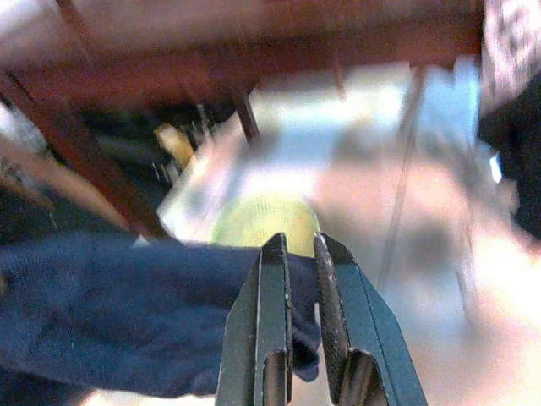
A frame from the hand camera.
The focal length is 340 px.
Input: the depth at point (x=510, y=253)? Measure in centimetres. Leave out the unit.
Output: 81.5
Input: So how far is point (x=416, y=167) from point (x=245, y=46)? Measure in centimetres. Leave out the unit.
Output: 87.4
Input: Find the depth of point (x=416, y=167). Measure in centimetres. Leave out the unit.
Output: 104.2
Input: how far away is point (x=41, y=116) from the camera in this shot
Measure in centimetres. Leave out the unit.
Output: 52.5
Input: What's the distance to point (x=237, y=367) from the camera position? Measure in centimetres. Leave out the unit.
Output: 6.6
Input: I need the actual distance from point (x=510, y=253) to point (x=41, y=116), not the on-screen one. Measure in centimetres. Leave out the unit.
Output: 100.1
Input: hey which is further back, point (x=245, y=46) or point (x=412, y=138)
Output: point (x=412, y=138)
